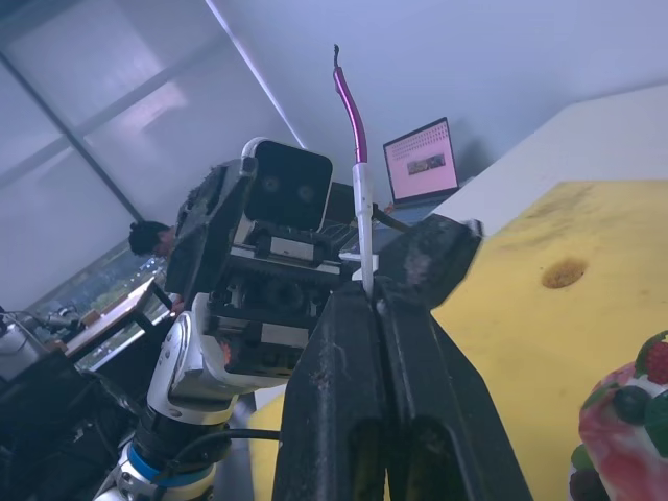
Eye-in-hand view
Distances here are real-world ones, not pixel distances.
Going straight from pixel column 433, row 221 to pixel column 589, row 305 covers 26.2 cm.
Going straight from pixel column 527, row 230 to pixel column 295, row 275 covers 40.8 cm.
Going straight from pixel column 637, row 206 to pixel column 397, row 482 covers 45.8 cm.
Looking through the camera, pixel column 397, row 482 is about 6.2 cm away.
